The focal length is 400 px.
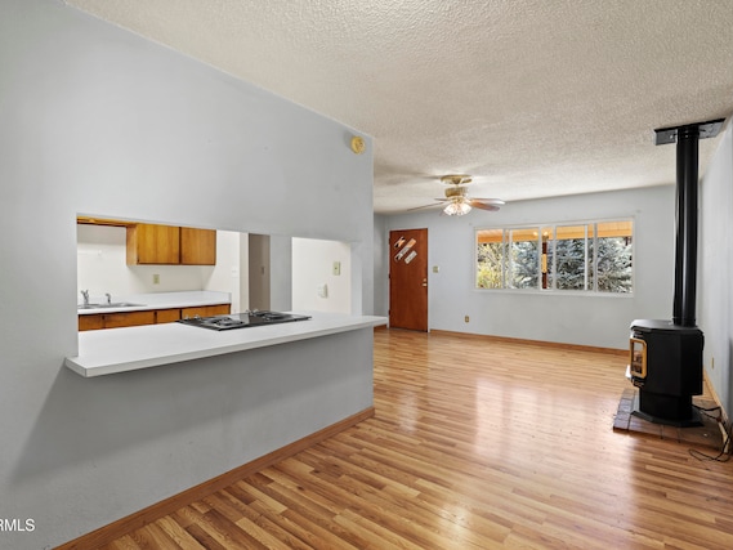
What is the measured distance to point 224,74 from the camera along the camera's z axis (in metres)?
2.27

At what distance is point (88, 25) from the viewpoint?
1733mm

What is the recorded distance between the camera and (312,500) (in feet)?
7.06

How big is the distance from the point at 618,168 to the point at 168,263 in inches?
205

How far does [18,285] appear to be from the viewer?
60.8 inches

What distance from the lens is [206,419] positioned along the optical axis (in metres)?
2.18

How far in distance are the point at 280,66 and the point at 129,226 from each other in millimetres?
3211

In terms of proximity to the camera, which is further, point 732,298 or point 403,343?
point 403,343

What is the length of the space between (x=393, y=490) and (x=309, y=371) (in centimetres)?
95

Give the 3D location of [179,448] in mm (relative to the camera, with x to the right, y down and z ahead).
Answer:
(-970, 901, 2051)

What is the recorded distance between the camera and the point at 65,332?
5.46 feet

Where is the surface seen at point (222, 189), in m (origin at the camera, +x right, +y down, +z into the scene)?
(-0.83, -0.49, 2.27)

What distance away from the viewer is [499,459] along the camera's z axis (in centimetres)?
266

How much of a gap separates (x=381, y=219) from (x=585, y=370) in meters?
4.70

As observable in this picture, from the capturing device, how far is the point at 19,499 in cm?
154

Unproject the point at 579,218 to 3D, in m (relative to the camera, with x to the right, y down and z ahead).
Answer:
(3.20, -0.85, 6.14)

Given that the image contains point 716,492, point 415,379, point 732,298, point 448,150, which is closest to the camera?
point 716,492

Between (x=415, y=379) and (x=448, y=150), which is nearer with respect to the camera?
(x=448, y=150)

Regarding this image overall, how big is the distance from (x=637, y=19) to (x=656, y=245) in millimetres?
4742

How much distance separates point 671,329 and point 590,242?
3271 millimetres

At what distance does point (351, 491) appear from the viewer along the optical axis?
2.24 metres

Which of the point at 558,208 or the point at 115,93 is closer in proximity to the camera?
the point at 115,93

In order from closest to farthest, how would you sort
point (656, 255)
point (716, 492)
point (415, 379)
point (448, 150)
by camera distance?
point (716, 492)
point (448, 150)
point (415, 379)
point (656, 255)
